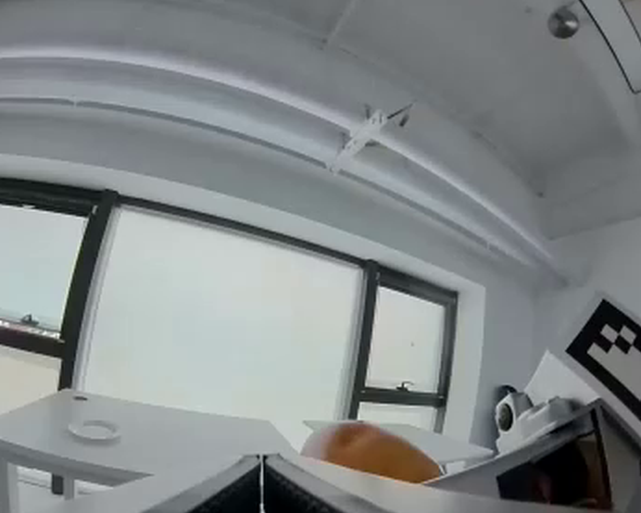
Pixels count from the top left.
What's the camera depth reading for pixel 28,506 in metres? Roughly 0.50 m.
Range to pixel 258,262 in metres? Roughly 1.66 m.
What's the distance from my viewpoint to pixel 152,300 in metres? Roughly 1.31 m.
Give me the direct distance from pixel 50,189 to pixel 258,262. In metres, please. Roughly 1.30 m.
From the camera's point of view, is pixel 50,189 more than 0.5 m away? Yes.
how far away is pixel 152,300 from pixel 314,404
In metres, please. Roughly 1.15 m.
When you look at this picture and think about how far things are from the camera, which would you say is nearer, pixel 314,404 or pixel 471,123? Pixel 314,404.
